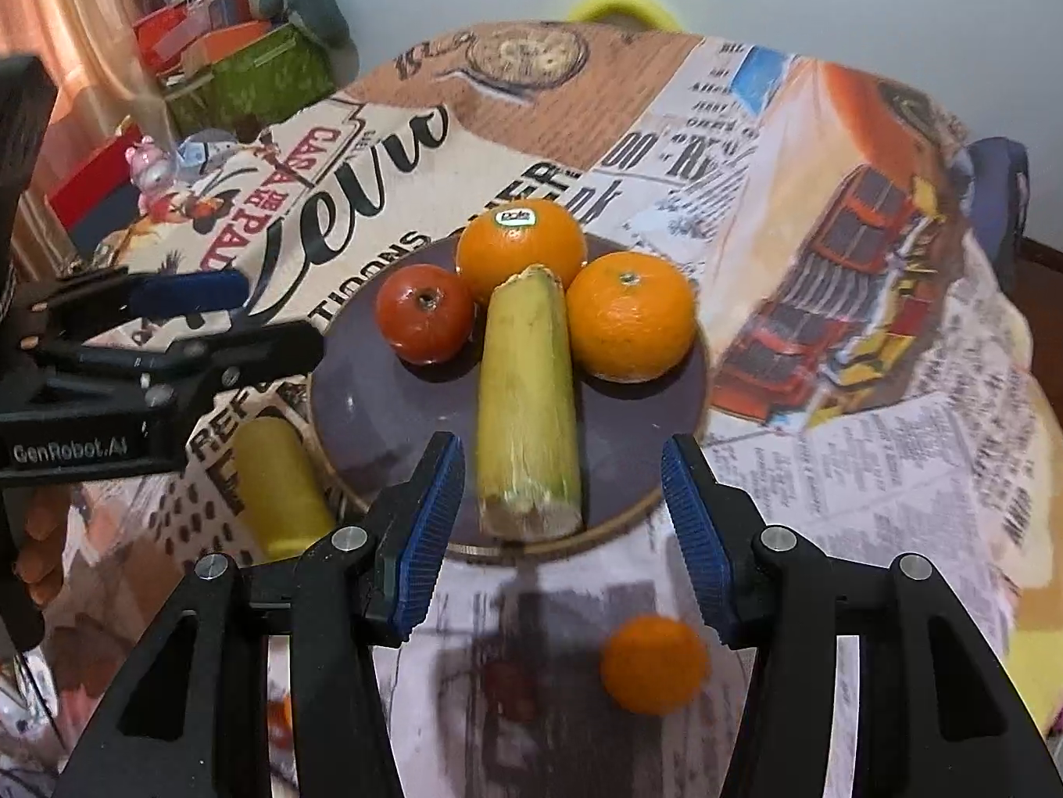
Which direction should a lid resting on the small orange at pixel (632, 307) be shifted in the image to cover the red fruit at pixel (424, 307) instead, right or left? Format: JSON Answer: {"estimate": "left"}
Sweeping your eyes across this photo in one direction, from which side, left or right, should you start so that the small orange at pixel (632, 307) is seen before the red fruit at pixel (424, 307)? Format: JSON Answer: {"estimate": "right"}
